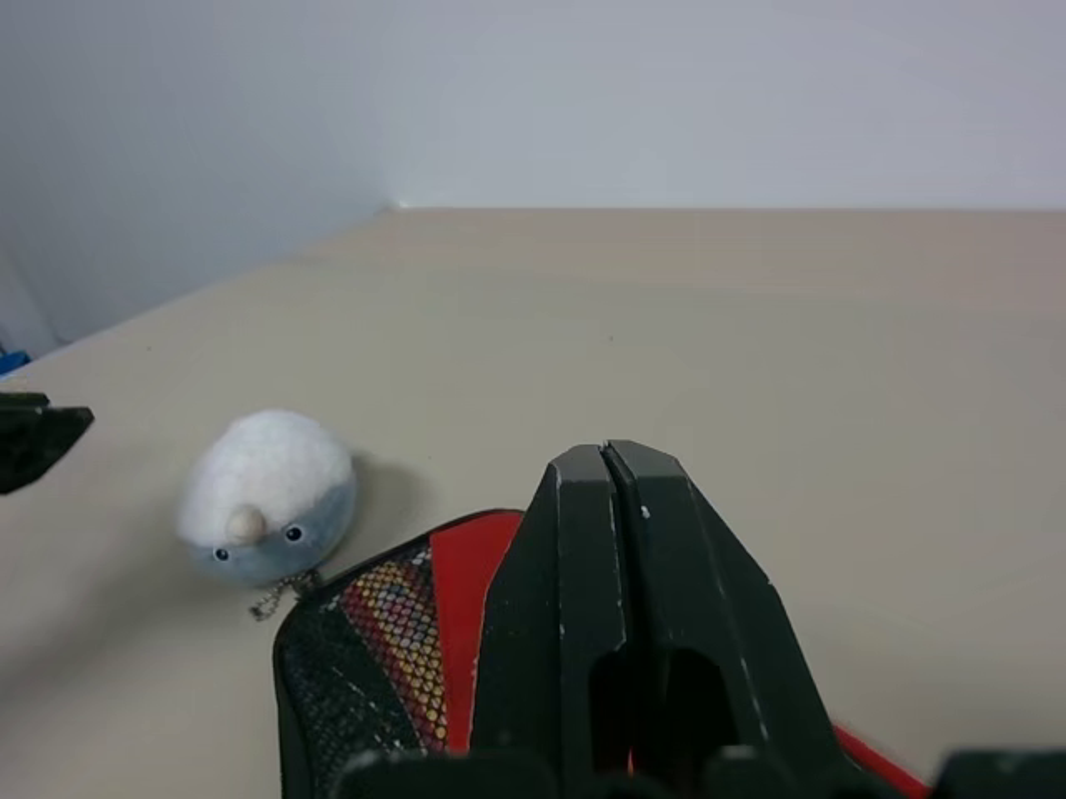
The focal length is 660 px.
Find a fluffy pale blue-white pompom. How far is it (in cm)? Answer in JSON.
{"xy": [268, 503], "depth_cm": 26.2}
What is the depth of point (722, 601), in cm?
6.3
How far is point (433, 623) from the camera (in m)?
0.21
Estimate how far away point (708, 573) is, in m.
0.07
